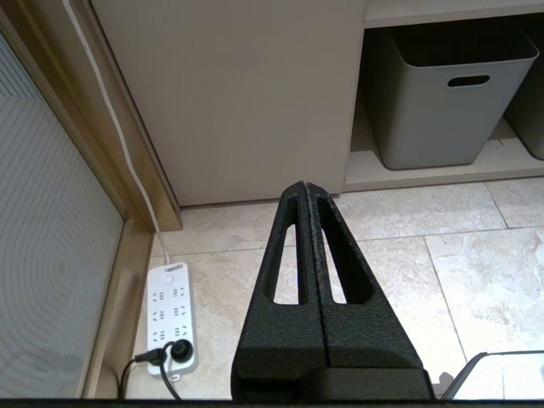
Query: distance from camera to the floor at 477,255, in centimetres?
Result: 82.3 cm
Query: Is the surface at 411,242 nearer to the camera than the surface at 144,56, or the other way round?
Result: the surface at 144,56
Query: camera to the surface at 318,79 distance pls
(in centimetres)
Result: 66.7 cm
